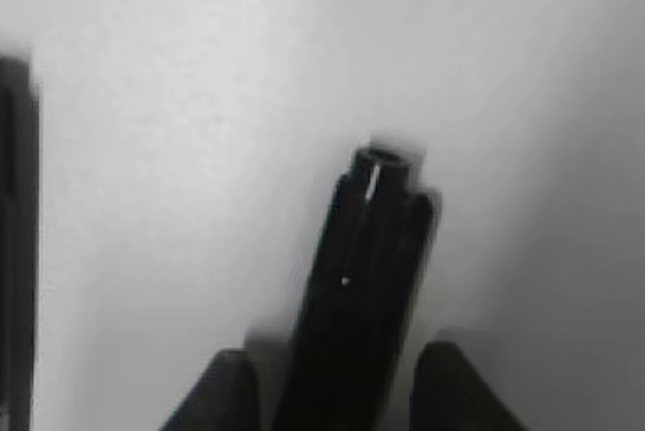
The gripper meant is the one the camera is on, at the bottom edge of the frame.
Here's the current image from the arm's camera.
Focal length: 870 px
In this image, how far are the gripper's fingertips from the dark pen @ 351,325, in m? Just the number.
0.023

